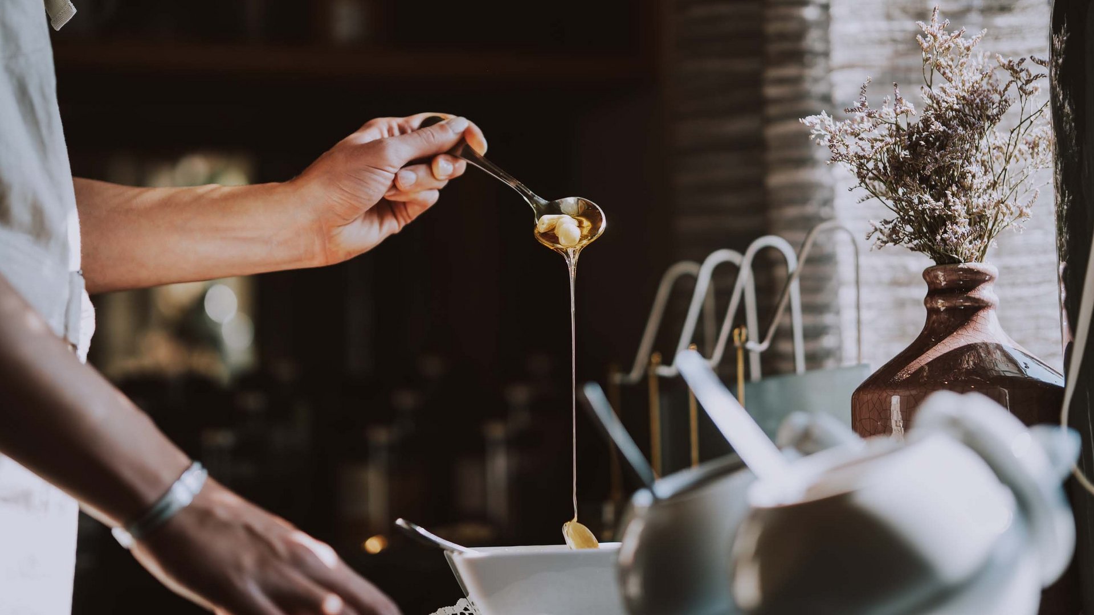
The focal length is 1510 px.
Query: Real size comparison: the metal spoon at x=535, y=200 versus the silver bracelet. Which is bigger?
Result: metal spoon
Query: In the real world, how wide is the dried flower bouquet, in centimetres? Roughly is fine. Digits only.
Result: 15
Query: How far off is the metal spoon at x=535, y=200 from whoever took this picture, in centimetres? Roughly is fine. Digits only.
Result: 115
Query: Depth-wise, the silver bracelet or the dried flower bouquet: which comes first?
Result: silver bracelet
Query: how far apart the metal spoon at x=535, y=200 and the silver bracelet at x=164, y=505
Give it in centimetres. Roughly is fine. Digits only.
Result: 51
